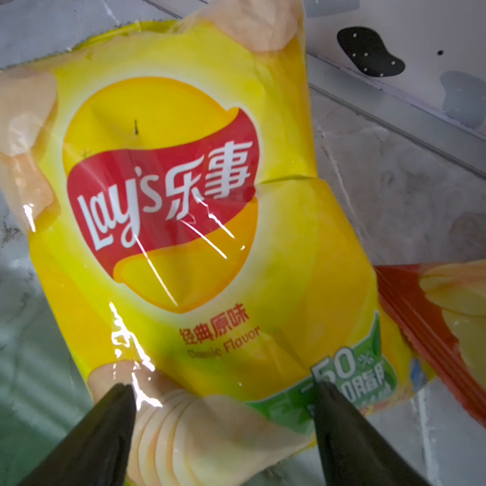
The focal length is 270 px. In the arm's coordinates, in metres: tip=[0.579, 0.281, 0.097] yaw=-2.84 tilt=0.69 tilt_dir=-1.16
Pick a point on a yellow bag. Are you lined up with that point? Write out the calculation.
Yellow bag: pixel (207, 274)
Going straight down, the gripper lands at: (226, 396)
Error right in the image ≈ -0.006 m
Error up in the image ≈ 0.040 m
Image right, in the arm's axes = (cos(yaw), sin(yaw)) = (cos(-2.84), sin(-2.84)) = (-0.955, -0.297)
Image up, in the arm's axes = (-sin(yaw), cos(yaw)) = (0.297, -0.955)
Move = error right · image right + error up · image up = -0.006 · (-0.955, -0.297) + 0.040 · (0.297, -0.955) = (0.018, -0.036) m
Target = tip + move = (0.579, 0.281) + (0.018, -0.036) = (0.597, 0.245) m
Distance to move = √(0.018² + (-0.036)²) = 0.040 m
Lined up (within 0.02 m)? 0.040 ≥ 0.02, so no
